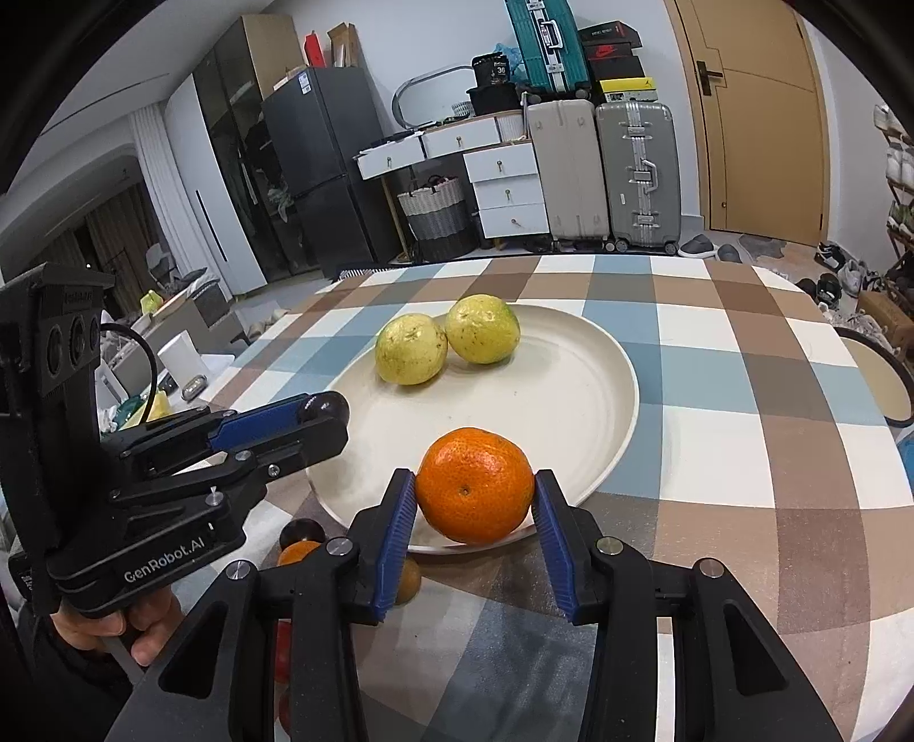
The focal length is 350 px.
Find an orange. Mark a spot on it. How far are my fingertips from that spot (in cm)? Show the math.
Where the fingertips would meet: pixel (476, 492), depth: about 12.9 cm
Orange: pixel (474, 480), depth: about 10.8 cm
Ahead = object depth - fingertip depth = 10.8 - 12.9 = -2.1 cm
Right of the fingertips: about -0.1 cm
Down from the fingertips: about -1.0 cm
Total distance = sqrt(ahead^2 + right^2 + down^2) = sqrt((-2.1)^2 + (-0.1)^2 + (-1.0)^2) = 2.3 cm
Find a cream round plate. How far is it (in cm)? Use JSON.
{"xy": [563, 398], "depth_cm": 20.6}
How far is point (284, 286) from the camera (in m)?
2.620
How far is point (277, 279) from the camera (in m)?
2.556
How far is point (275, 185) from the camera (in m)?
1.871
